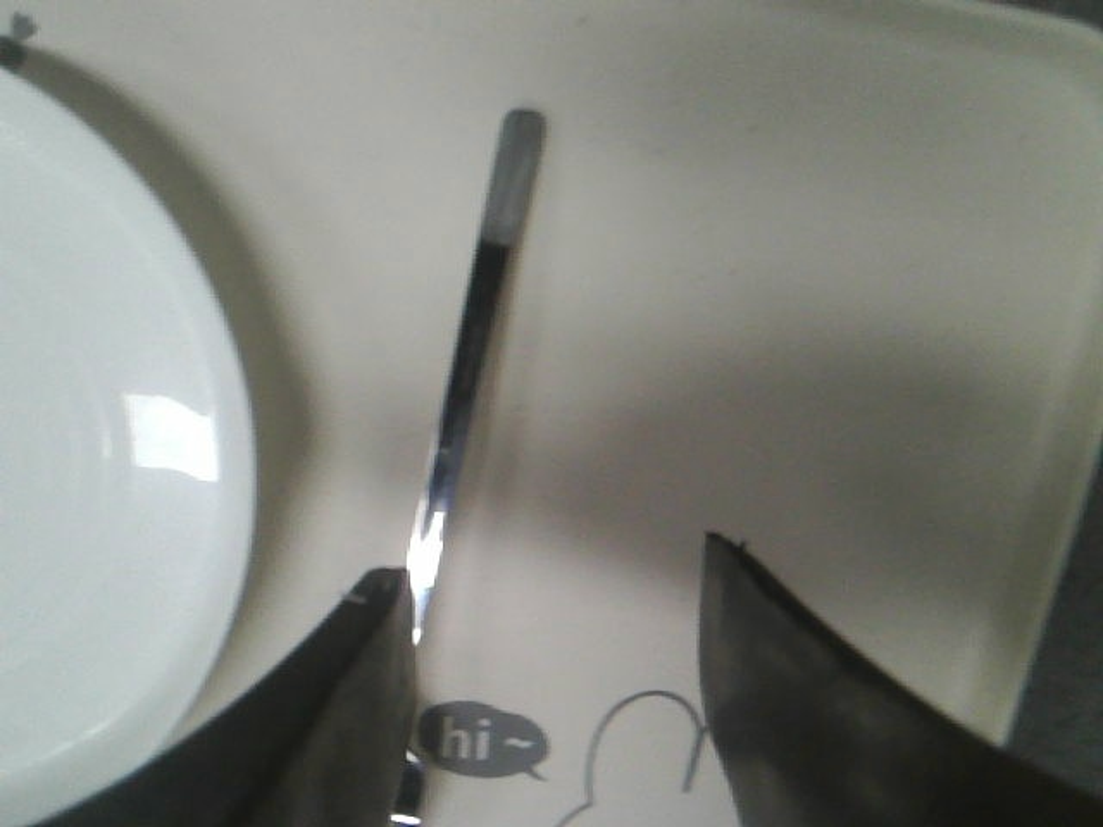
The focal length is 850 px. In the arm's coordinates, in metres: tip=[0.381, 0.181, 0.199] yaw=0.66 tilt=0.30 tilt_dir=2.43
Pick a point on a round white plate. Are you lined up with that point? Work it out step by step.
Round white plate: at (124, 409)
Going straight down, the gripper lands at: (585, 510)
Error right in the image ≈ -0.100 m
Error up in the image ≈ 0.026 m
Image right, in the arm's axes = (cos(yaw), sin(yaw)) = (cos(0.66), sin(0.66)) = (0.790, 0.613)
Image up, in the arm's axes = (-sin(yaw), cos(yaw)) = (-0.613, 0.790)
Move = error right × image right + error up × image up = -0.100 × (0.790, 0.613) + 0.026 × (-0.613, 0.790) = (-0.095, -0.041) m
New position = tip + move = (0.381, 0.181) + (-0.095, -0.041) = (0.286, 0.140) m
Distance to move = √((-0.095)² + (-0.041)²) = 0.103 m
Lined up (within 0.02 m)? 0.103 ≥ 0.02, so no
